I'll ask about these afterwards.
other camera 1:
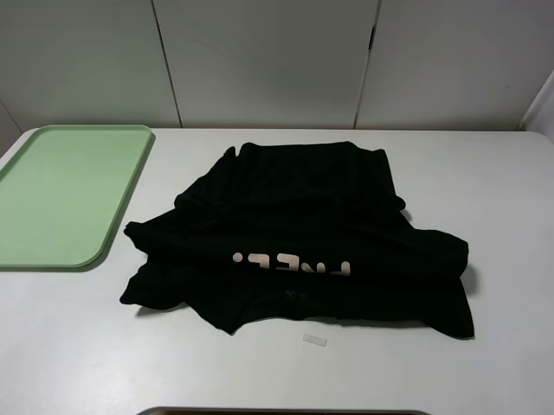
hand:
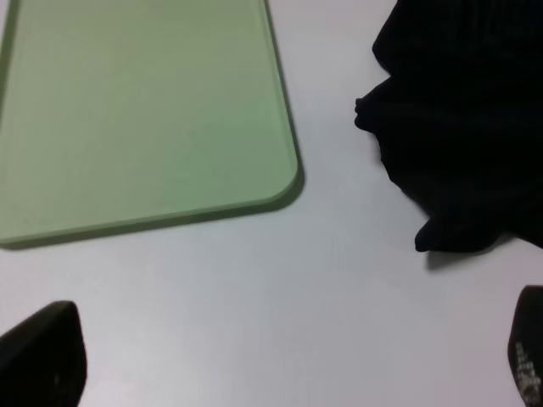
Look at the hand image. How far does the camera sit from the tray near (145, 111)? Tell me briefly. Maybe 460 mm.
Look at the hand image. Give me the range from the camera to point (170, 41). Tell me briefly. 502 mm from the camera.
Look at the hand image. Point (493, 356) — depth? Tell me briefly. Estimated at 342 mm.
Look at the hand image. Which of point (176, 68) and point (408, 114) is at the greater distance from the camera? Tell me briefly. Point (176, 68), by depth.
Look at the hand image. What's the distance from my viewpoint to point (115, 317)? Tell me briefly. About 371 mm from the camera.
